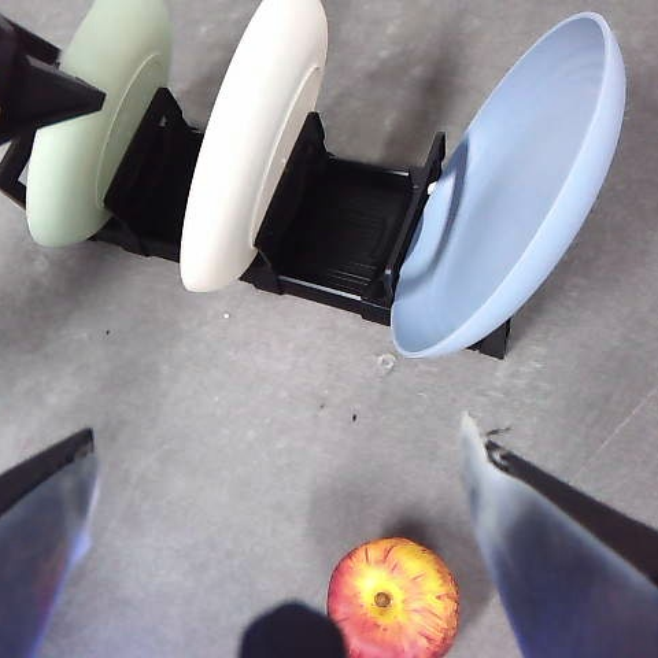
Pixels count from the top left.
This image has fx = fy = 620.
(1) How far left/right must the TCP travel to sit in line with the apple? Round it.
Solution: 2 inches right.
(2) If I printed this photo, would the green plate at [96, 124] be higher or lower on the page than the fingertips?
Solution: Higher.
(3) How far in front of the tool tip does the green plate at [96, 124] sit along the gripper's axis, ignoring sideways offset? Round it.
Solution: ~12 inches.
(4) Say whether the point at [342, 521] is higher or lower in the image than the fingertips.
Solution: Lower.
